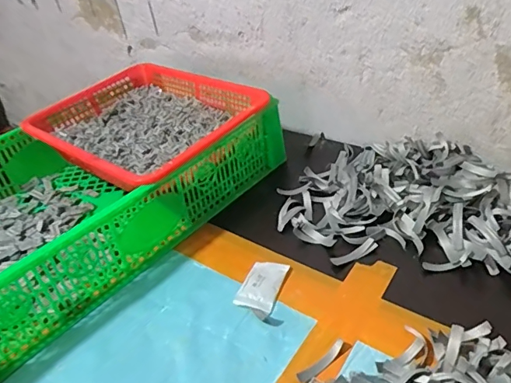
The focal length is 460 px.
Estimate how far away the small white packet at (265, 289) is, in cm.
48.4
